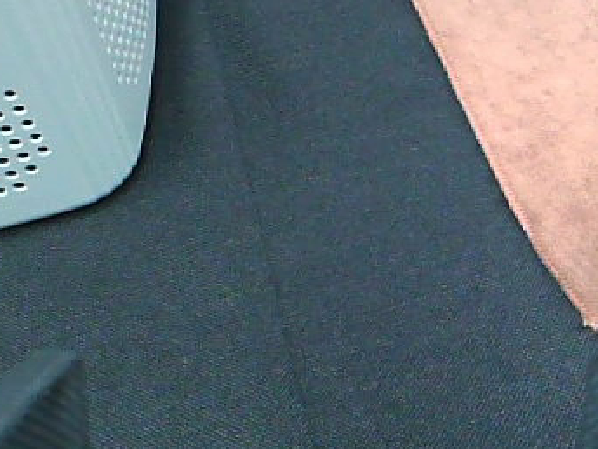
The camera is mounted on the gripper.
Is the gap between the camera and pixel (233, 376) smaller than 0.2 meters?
No
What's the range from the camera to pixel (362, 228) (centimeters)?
41 centimeters
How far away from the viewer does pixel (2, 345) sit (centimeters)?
39 centimeters
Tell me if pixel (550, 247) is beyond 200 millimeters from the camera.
Yes
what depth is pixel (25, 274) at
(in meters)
0.41 meters
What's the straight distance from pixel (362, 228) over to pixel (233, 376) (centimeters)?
9 centimeters
